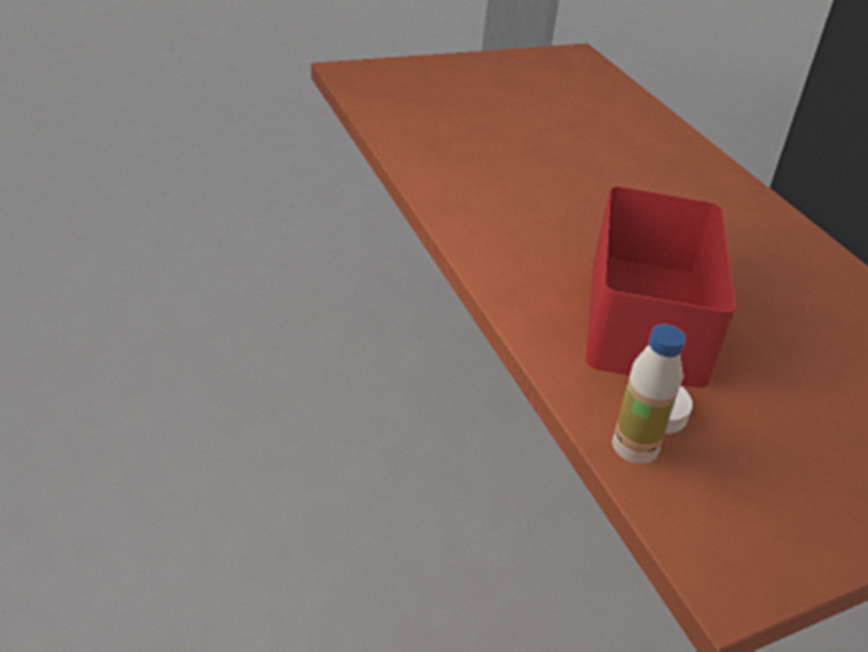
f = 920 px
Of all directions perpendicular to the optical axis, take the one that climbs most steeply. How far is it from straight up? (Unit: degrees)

40

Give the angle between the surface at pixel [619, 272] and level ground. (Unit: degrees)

0

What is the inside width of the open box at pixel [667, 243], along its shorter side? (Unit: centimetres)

13.1

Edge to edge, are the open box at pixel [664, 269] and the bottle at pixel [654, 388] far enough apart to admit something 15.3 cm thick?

No

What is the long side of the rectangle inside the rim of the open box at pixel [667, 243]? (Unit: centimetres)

21.1

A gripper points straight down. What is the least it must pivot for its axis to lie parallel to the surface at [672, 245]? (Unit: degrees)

0

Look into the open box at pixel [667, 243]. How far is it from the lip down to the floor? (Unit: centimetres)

10.3

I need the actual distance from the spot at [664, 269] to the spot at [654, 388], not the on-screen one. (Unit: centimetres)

34.8

